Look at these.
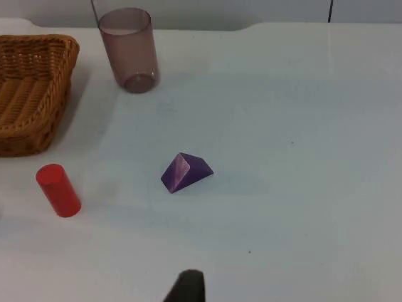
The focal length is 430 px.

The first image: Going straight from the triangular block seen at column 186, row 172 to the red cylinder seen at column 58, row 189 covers 133 mm.
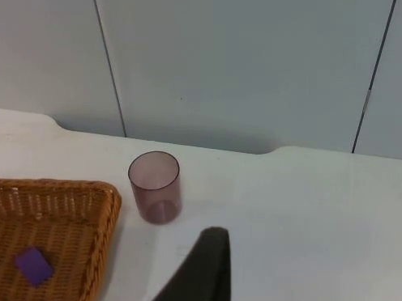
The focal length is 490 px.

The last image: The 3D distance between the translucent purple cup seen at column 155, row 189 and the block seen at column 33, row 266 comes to 181 mm.
